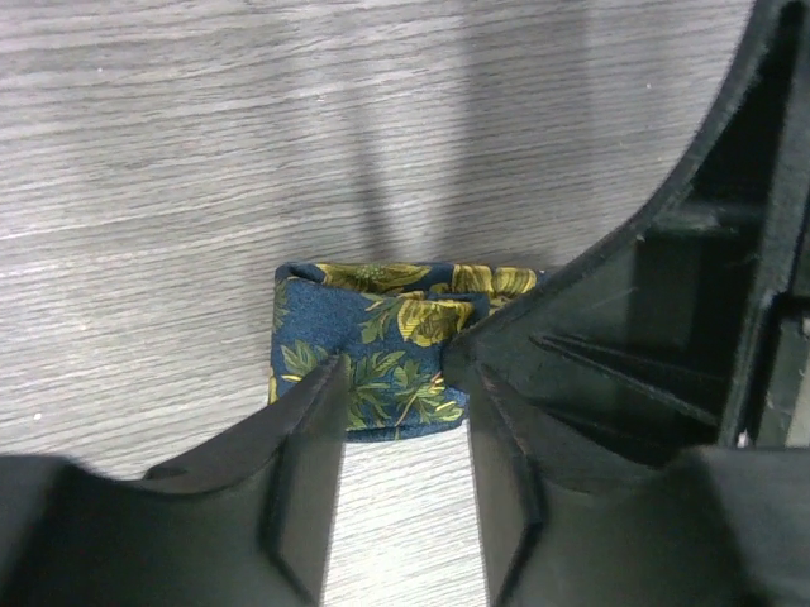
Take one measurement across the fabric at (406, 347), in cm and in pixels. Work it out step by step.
Real size ≈ 5.5 cm
Opposite edges: (406, 264), (406, 436)
Apparent size = 436 − 264 = 172 px
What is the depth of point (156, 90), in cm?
14.8
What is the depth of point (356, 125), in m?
0.16
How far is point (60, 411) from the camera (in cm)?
16.5
